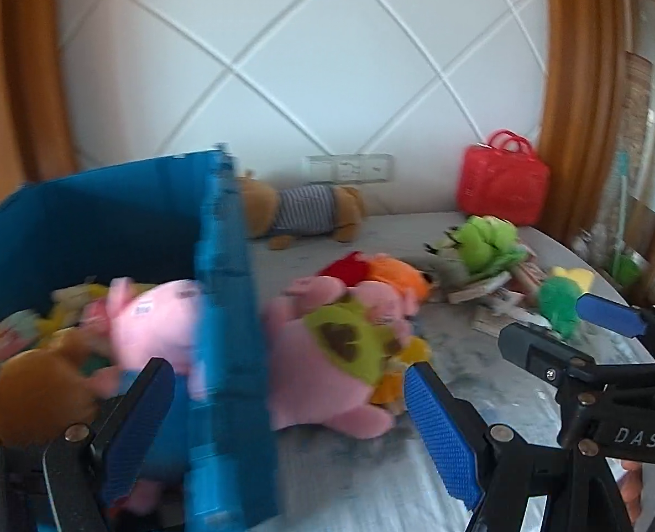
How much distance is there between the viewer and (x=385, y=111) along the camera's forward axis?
87.9cm

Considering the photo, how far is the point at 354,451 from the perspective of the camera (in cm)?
41.1

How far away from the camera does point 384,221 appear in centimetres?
97.6

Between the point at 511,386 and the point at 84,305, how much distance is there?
67.9 centimetres

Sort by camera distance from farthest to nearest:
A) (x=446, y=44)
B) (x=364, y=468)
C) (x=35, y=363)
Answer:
(x=446, y=44) > (x=364, y=468) > (x=35, y=363)

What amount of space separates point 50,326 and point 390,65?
96.2 cm

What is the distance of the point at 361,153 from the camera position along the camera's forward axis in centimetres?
92.9

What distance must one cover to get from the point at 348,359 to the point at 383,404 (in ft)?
0.391

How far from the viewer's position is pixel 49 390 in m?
0.186

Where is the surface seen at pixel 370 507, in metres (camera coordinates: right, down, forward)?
(0.063, 0.298, 0.342)

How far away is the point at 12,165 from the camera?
50.6 cm

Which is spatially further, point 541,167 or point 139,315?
point 541,167

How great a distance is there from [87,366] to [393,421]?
0.403 metres

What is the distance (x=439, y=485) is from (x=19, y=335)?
0.564 meters

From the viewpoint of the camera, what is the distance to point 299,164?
89.9 cm

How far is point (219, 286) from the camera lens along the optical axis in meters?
0.216

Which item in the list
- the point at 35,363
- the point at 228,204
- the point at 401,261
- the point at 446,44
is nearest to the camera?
the point at 35,363

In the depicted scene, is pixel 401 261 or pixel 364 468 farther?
pixel 401 261

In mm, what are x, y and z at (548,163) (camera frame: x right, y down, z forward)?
(809, -364, 997)

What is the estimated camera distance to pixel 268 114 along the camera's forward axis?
2.632 feet

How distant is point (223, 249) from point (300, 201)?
1.882 feet

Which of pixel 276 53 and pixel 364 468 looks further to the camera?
pixel 276 53

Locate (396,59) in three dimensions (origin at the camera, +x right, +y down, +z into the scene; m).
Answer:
(0.205, -0.564, 0.800)
